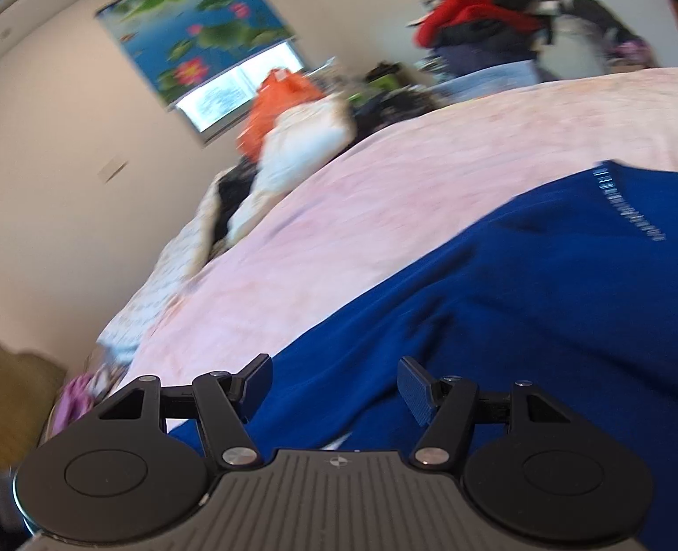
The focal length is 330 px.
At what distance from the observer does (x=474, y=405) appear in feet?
0.252

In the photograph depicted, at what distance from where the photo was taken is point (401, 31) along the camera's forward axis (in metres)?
2.073

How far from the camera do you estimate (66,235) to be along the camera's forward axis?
1606 millimetres

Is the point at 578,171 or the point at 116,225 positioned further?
the point at 116,225

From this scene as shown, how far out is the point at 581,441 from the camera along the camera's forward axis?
0.164 ft

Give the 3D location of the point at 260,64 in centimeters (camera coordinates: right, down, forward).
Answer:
(-61.8, -166.4, 213.7)

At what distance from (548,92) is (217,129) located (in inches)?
85.03

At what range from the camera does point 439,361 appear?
198 mm

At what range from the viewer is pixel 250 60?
6.835 ft

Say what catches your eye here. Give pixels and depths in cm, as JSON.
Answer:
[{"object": "blue garment", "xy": [539, 306], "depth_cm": 17.3}, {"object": "bed", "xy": [385, 201], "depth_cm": 44.7}]

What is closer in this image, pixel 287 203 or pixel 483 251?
pixel 483 251

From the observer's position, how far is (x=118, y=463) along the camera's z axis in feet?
0.145

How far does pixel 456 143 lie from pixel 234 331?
438 millimetres

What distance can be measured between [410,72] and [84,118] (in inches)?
101.44

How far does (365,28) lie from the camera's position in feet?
7.341

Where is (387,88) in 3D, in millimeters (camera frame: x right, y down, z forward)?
(379, -1479, 2259)

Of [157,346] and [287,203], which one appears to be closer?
[157,346]

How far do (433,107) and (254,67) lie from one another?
2.027m
